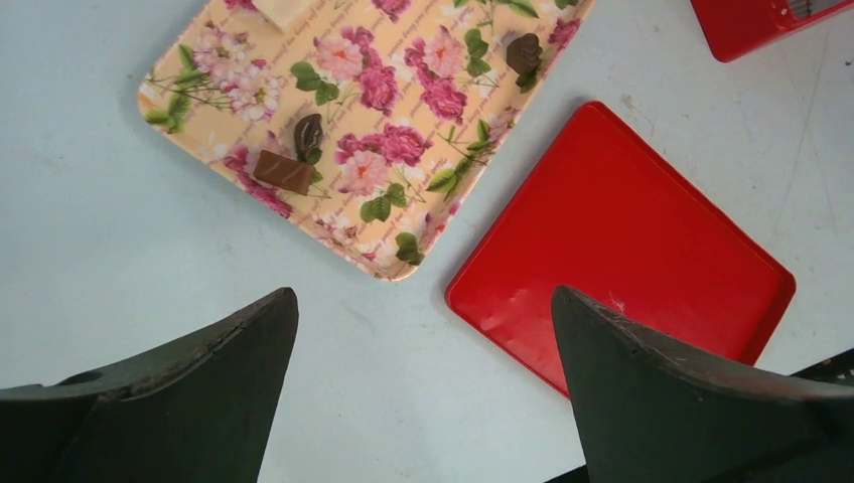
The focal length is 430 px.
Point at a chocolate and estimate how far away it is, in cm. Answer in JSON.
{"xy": [286, 173], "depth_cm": 28.6}
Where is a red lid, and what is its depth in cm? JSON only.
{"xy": [609, 228], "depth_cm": 34.6}
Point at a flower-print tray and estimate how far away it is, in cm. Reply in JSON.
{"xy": [390, 65], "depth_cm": 31.4}
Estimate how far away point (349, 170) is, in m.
0.306
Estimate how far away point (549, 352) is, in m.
0.333
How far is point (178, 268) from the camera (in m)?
0.286
